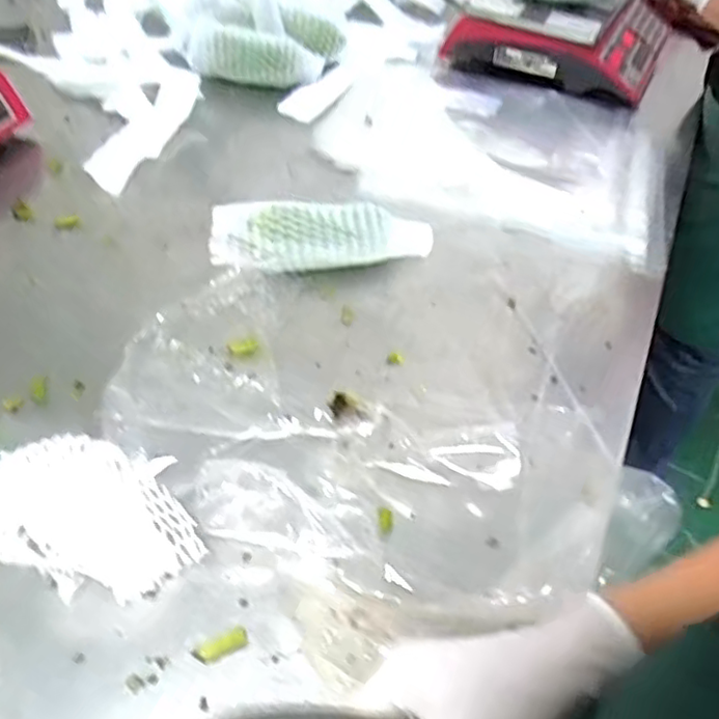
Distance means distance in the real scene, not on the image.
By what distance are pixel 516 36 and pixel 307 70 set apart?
34.2 centimetres

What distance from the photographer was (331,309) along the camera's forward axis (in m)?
0.743

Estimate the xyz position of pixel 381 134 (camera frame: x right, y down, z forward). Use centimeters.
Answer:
(3.3, -33.8, 99.4)

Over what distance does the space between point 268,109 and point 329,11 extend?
353mm

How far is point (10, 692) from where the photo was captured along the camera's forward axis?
0.476 metres

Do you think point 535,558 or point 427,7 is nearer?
point 535,558

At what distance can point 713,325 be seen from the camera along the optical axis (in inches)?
48.39

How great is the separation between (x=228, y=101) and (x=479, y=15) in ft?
1.437

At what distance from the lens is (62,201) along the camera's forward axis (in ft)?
2.813

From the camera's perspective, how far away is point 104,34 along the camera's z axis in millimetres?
1100

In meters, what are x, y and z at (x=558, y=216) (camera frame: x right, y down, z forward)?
(0.266, -0.191, 0.884)

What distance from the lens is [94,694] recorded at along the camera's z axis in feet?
1.574

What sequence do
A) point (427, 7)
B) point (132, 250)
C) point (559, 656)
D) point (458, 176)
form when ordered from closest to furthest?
point (559, 656) < point (132, 250) < point (458, 176) < point (427, 7)

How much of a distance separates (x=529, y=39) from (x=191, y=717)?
104.7 cm

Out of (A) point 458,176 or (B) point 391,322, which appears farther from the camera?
(A) point 458,176

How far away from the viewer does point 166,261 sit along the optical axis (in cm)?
79.7

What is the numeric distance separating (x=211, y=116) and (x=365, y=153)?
0.884 ft

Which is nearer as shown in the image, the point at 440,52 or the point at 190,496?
the point at 190,496

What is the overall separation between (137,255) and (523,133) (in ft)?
2.079

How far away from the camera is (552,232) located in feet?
2.844

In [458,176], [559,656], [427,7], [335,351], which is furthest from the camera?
[427,7]

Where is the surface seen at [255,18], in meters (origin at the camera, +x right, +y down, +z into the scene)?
(-0.162, -0.533, 1.035)

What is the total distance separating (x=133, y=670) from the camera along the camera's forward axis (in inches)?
19.35
